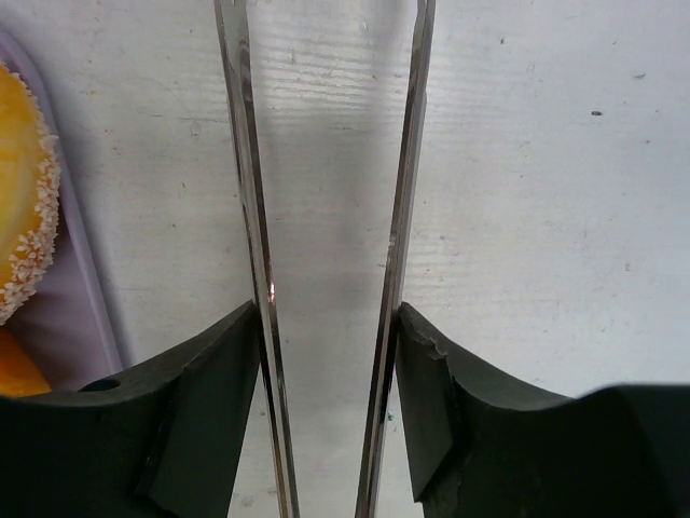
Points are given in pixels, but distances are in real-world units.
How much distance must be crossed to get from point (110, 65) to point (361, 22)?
0.314 feet

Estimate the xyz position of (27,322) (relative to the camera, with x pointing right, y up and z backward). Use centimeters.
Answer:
(-13.7, -2.5, -18.0)

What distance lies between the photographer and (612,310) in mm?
205

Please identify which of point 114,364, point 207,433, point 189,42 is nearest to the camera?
point 207,433

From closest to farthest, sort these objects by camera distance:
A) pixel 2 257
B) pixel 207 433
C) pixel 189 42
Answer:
1. pixel 207 433
2. pixel 2 257
3. pixel 189 42

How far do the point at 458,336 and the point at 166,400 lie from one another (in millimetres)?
156

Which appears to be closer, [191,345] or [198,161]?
[191,345]

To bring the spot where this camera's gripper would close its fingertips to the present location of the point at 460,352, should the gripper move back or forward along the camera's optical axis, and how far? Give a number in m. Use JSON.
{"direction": "back", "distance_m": 0.050}

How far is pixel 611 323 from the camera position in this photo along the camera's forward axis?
20.7cm

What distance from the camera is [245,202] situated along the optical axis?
0.175 metres

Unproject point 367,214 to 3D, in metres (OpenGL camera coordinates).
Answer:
(0.009, 0.022, -0.181)

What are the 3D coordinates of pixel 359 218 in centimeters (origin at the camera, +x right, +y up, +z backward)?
(0.6, 2.0, -18.1)

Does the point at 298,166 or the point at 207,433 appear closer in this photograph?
the point at 207,433

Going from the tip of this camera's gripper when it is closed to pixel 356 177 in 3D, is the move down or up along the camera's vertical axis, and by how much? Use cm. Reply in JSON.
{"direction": "up", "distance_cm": 5.3}

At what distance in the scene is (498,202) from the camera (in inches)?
7.25

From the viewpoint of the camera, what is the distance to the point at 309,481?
0.221 m

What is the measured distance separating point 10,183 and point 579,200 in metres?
0.214

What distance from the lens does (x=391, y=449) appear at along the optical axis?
219 millimetres

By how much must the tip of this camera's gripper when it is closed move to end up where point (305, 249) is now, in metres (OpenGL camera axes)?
(-0.011, 0.023, -0.034)

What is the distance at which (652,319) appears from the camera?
8.19 inches

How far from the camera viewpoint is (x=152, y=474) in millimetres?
66

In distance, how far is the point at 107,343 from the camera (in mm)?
184

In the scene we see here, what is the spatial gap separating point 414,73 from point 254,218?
87 millimetres

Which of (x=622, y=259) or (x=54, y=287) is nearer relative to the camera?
(x=54, y=287)

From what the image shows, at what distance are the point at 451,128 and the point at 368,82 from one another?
39 mm

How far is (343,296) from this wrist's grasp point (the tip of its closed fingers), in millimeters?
42

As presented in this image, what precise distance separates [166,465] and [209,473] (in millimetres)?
26
